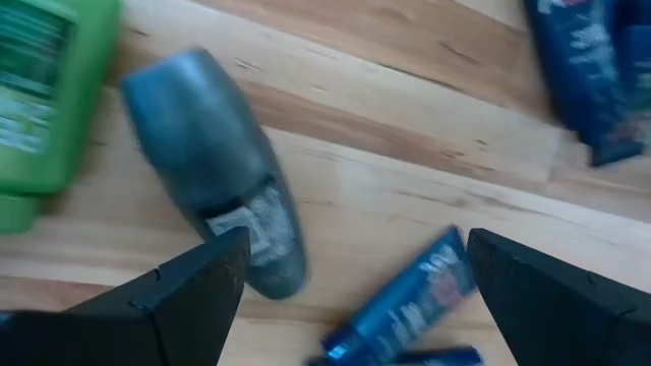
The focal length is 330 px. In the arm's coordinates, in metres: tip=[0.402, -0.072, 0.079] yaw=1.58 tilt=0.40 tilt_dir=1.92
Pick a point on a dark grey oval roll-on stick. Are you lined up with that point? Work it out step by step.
Dark grey oval roll-on stick: pixel (204, 141)
Where the gripper would land: (298, 196)
Gap right in the picture ≈ -0.045 m
Gap up in the picture ≈ 0.032 m
Picture right, in the arm's axes = (cos(yaw), sin(yaw)) = (cos(1.58), sin(1.58)) = (-0.009, 1.000)
Picture up, in the arm's axes = (-sin(yaw), cos(yaw)) = (-1.000, -0.009)
Move = gap right · picture right + gap up · picture up = -0.045 · (-0.009, 1.000) + 0.032 · (-1.000, -0.009) = (-0.032, -0.045) m
Target = tip + move = (0.402, -0.072) + (-0.032, -0.045) = (0.370, -0.117) m
Distance to move = √((-0.032)² + (-0.045)²) = 0.055 m
Lined up (within 0.02 m)? 0.055 ≥ 0.02, so no
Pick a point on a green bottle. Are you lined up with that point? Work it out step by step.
Green bottle: pixel (57, 32)
Where the gripper would land: (298, 196)
Gap right in the picture ≈ -0.090 m
Gap up in the picture ≈ 0.071 m
Picture right, in the arm's axes = (cos(yaw), sin(yaw)) = (cos(1.58), sin(1.58)) = (-0.009, 1.000)
Picture up, in the arm's axes = (-sin(yaw), cos(yaw)) = (-1.000, -0.009)
Move = gap right · picture right + gap up · picture up = -0.090 · (-0.009, 1.000) + 0.071 · (-1.000, -0.009) = (-0.070, -0.091) m
Target = tip + move = (0.402, -0.072) + (-0.070, -0.091) = (0.332, -0.163) m
Distance to move = √((-0.070)² + (-0.091)²) = 0.115 m
Lined up (within 0.02 m)? 0.115 ≥ 0.02, so no
